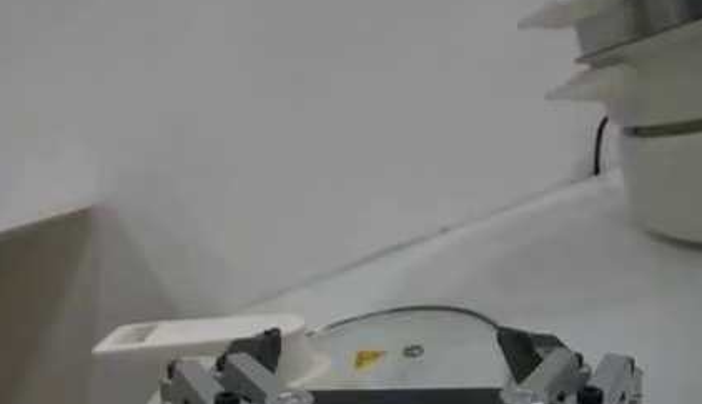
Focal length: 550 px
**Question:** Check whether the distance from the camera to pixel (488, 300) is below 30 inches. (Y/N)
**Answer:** Y

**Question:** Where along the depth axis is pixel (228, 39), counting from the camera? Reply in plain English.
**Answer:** About 27.3 inches.

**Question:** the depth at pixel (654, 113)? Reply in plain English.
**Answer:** 13.8 inches, roughly.

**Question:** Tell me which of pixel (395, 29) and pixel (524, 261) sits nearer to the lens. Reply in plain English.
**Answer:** Pixel (524, 261) is closer.

